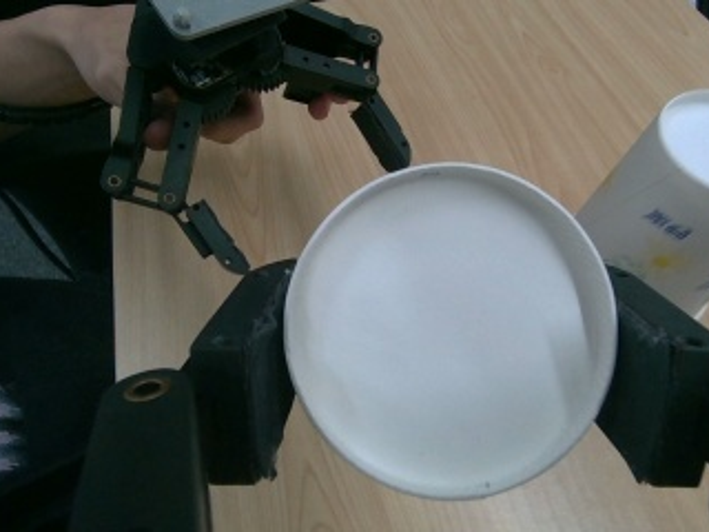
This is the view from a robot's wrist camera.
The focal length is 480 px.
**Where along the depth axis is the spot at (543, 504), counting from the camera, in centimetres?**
The spot at (543, 504) sits about 25.4 cm away.

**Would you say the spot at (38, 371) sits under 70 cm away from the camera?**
yes

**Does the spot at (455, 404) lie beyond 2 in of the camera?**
yes

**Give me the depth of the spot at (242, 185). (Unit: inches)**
I'd estimate 14.9 in.

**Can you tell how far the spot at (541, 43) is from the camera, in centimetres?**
About 46.2 cm.

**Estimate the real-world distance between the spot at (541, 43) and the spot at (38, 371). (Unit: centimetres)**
I get 50.9 cm.

